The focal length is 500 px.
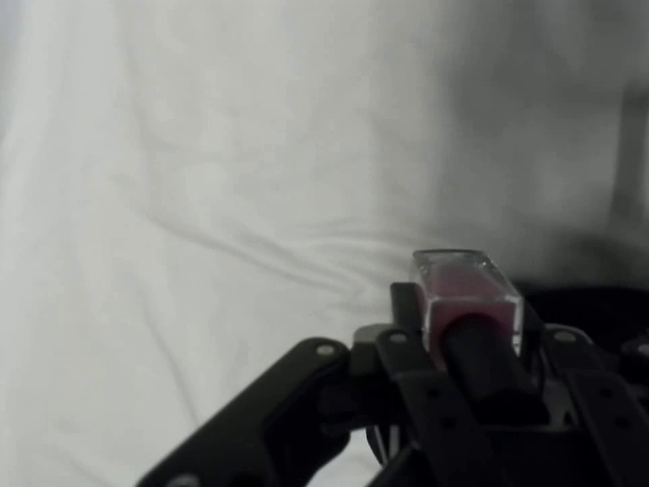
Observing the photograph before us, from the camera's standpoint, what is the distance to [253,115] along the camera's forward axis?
0.325 m

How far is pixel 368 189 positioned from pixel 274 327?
13.2cm

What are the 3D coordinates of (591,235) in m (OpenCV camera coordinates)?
(0.169, -0.005, 0.300)

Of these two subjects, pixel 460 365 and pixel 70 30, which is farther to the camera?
pixel 70 30

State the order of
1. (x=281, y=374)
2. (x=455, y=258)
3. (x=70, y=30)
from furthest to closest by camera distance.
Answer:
(x=70, y=30) → (x=455, y=258) → (x=281, y=374)

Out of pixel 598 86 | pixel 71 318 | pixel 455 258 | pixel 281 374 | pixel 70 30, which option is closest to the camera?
pixel 281 374

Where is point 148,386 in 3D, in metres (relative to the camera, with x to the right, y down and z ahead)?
(-0.150, 0.123, 0.438)

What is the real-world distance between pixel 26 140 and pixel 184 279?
0.147 meters

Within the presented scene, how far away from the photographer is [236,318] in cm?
38.6

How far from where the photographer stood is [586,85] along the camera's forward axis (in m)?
0.271

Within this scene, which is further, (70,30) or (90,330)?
(90,330)

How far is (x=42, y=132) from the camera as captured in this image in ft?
1.205

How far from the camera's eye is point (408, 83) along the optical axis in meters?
0.294

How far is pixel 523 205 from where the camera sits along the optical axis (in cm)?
30.3

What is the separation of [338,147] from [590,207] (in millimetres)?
162

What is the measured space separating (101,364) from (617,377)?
1.419ft

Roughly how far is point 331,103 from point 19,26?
20.9cm

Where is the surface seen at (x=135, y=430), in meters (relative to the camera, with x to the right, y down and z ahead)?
(-0.170, 0.169, 0.463)

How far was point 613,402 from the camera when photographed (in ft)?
0.296

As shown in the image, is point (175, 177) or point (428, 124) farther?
point (175, 177)

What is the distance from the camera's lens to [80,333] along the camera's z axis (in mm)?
433

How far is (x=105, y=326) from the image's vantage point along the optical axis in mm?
423

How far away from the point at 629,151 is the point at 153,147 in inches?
11.98
